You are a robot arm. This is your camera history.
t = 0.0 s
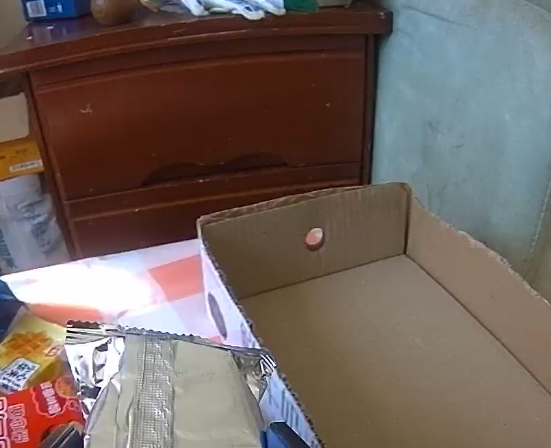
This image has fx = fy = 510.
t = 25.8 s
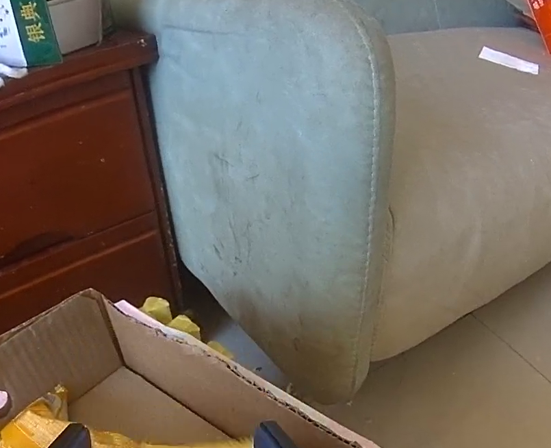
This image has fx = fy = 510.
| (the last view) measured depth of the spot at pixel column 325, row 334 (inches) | 17.8 |
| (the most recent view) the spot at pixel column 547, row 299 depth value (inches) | 34.4 |
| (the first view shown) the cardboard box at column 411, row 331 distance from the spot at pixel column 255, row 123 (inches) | 15.1 |
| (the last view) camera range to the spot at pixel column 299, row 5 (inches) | 13.6 |
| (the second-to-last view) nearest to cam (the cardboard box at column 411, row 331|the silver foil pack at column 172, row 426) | silver foil pack |
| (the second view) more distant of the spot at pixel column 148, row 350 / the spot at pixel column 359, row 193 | spot at pixel column 359, row 193 |
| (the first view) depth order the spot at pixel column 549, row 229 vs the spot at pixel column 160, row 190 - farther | spot at pixel column 160, row 190 |
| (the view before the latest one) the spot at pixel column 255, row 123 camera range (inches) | 26.1 |
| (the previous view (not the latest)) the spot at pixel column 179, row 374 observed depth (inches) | 5.1 |
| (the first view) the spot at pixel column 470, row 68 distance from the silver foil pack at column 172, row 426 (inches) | 18.6 |
